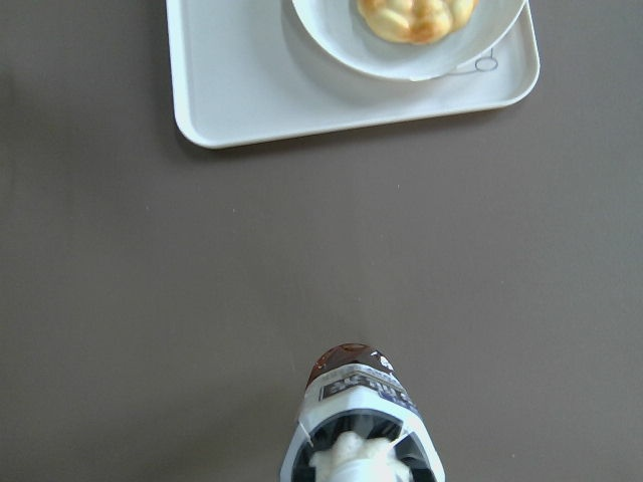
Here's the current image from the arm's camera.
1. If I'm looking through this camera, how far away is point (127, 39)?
0.422 m.
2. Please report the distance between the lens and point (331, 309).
0.376 m.
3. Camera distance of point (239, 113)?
0.401 m.
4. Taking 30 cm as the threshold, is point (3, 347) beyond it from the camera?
Yes.
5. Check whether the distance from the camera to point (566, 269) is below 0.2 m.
No.
